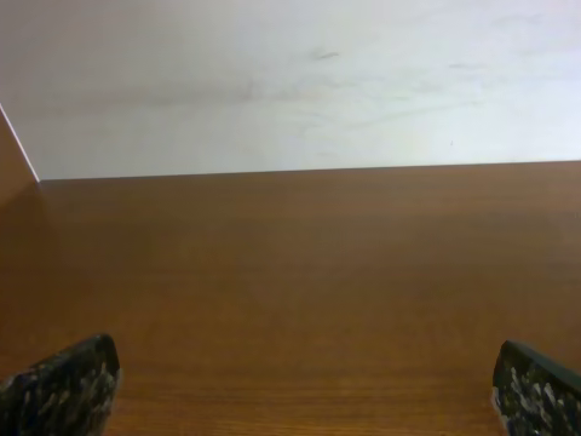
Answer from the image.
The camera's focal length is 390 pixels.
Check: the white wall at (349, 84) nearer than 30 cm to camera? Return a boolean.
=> False
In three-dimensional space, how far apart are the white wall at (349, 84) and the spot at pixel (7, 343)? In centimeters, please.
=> 49.3 cm
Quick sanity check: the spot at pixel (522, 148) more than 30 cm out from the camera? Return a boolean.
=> True
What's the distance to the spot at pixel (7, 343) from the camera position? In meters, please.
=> 0.364 m
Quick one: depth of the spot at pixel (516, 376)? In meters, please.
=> 0.085 m
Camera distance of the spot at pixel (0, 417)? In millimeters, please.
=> 62 mm
